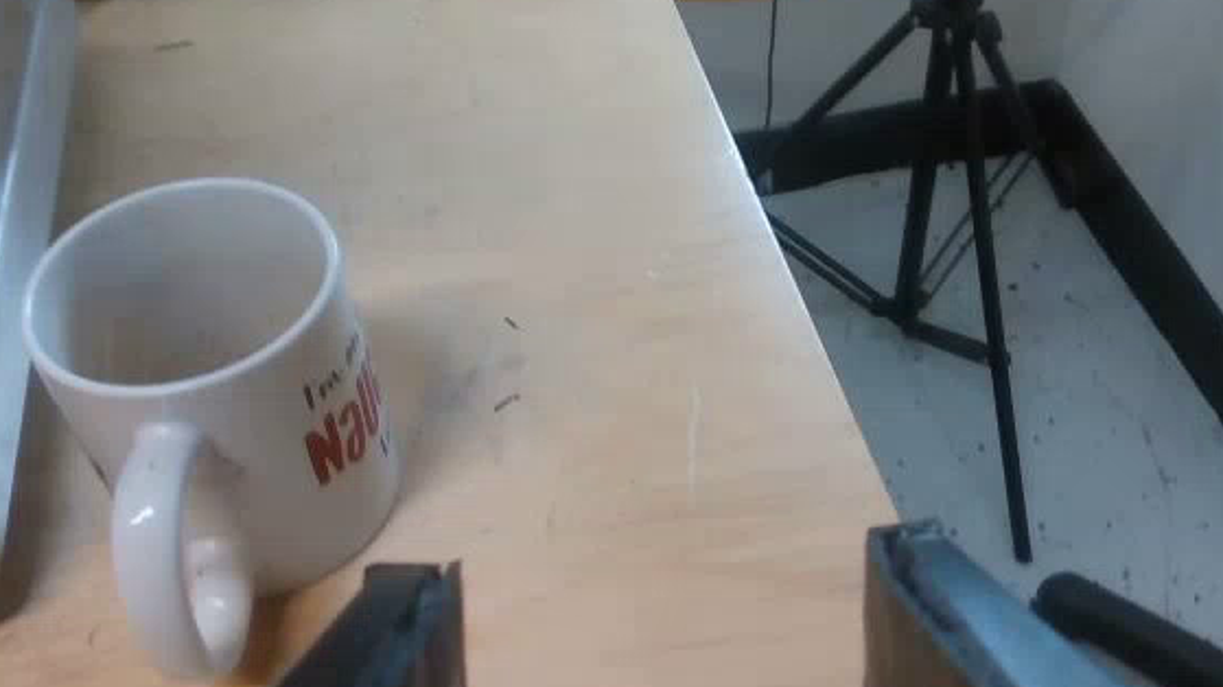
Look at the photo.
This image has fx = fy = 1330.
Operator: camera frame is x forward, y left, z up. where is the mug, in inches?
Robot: (12.9, 4.2, -0.4)
